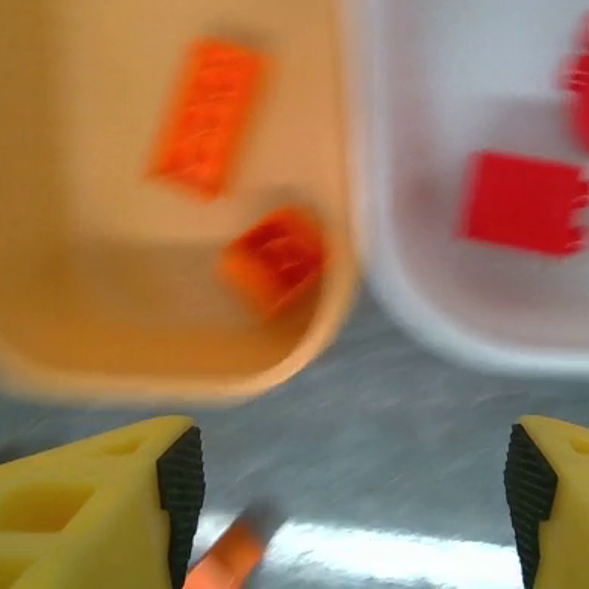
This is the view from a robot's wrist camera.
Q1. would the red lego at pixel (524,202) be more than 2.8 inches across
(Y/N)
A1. N

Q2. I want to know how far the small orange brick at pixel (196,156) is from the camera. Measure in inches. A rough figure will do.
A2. 10 inches

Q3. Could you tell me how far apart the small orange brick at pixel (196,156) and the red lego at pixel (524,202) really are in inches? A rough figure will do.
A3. 5 inches

